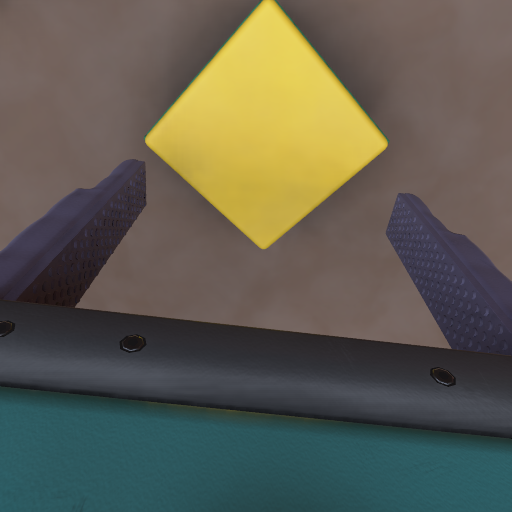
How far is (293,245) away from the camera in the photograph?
1.045 feet

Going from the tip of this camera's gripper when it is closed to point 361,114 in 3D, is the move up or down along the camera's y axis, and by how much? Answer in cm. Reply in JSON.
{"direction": "up", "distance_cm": 4.5}

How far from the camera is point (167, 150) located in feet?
0.720

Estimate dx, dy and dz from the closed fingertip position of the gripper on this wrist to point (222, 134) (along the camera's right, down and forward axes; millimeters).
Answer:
(-26, -36, 8)

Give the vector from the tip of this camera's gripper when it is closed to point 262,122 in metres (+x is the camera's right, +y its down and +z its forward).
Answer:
(-0.004, -0.041, 0.005)

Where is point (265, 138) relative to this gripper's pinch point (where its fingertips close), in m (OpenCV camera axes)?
(-0.002, -0.034, 0.009)

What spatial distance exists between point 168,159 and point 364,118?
0.359ft

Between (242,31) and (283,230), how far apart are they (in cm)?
10.9

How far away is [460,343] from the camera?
0.431ft

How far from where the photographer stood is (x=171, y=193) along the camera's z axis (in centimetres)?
29.9

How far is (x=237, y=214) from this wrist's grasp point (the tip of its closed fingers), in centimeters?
3.7

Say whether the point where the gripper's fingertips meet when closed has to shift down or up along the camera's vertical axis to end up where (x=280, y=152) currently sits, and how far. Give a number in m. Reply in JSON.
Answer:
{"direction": "up", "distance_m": 0.027}

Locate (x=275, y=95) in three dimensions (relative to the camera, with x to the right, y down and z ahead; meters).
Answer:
(0.010, -0.083, 0.204)

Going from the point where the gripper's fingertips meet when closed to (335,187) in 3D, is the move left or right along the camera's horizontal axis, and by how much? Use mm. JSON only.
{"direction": "right", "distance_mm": 39}

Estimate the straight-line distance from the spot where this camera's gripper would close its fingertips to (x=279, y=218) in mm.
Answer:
34

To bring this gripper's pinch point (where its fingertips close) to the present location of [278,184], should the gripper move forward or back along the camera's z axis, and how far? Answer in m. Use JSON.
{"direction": "forward", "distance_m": 0.022}

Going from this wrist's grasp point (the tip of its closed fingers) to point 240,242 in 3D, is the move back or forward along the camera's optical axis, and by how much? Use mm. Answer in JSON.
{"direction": "forward", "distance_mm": 113}

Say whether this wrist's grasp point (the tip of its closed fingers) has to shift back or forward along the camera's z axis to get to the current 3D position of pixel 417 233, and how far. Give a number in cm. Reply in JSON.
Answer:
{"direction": "back", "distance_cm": 3.3}

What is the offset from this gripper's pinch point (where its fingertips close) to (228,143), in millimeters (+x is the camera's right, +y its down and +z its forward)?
(-23, -32, 11)

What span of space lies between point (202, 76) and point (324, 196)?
0.305 ft
